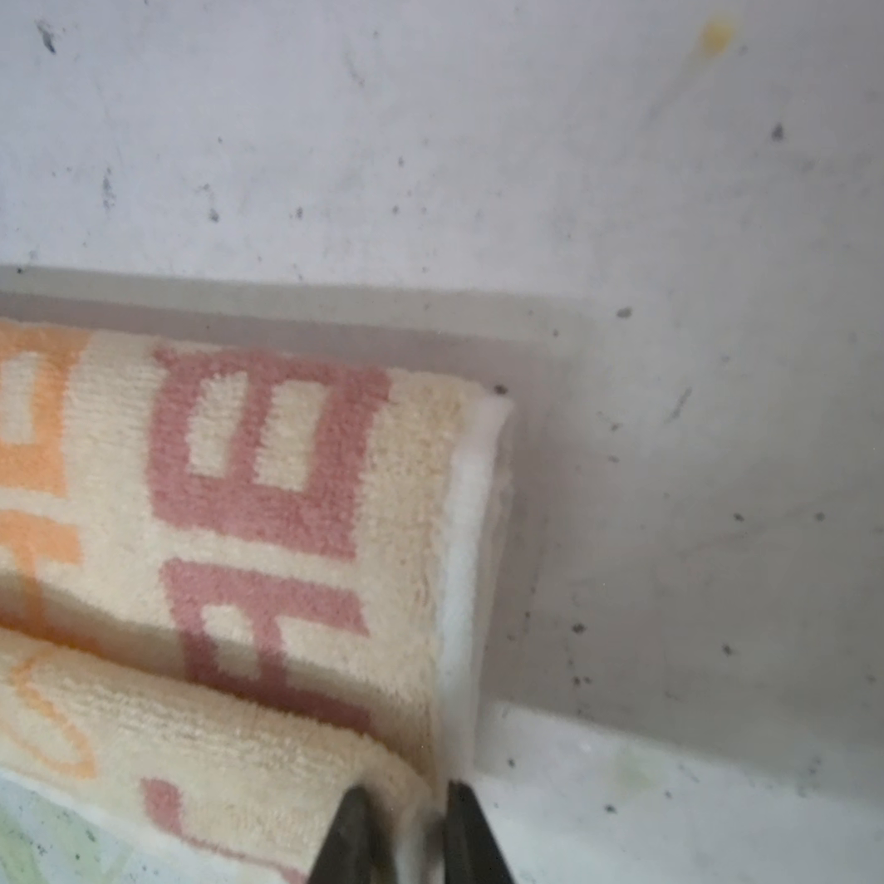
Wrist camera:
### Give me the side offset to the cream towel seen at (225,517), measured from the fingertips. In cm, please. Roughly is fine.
3 to the left

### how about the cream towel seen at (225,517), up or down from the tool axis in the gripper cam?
up

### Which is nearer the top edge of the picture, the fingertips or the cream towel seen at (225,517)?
the cream towel seen at (225,517)

